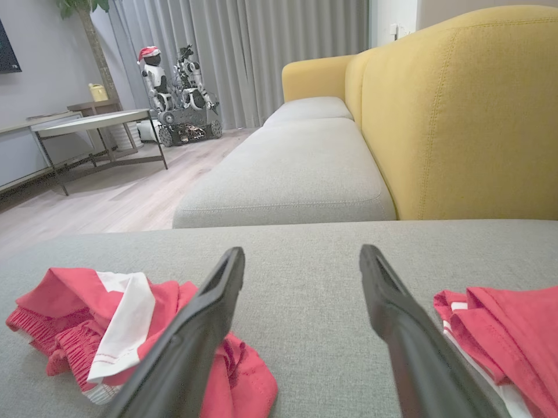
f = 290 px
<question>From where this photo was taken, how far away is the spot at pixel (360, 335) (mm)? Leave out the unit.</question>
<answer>255</answer>
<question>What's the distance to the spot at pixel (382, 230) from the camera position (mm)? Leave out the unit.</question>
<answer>438</answer>
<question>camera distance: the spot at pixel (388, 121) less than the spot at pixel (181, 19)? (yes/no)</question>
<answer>Yes.</answer>
